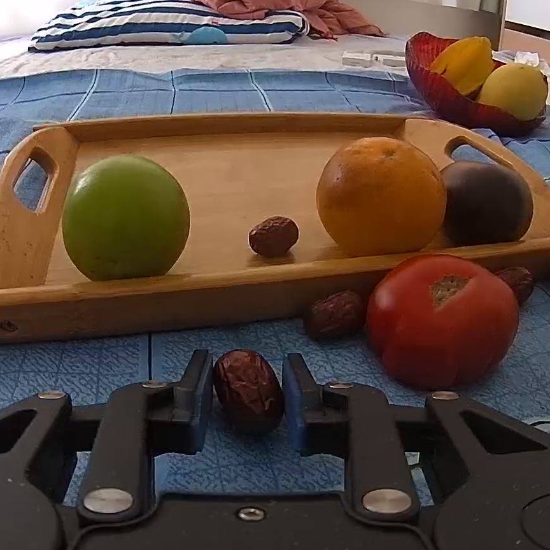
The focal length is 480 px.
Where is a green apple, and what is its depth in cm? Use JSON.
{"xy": [126, 207], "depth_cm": 19.0}
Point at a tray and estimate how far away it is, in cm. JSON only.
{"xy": [240, 170], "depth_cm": 34.4}
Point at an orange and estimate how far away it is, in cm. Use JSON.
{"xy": [381, 198], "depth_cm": 21.6}
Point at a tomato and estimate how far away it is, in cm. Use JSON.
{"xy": [442, 319], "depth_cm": 16.7}
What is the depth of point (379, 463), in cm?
7.0
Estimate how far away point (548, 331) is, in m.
0.204
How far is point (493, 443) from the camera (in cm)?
7.9
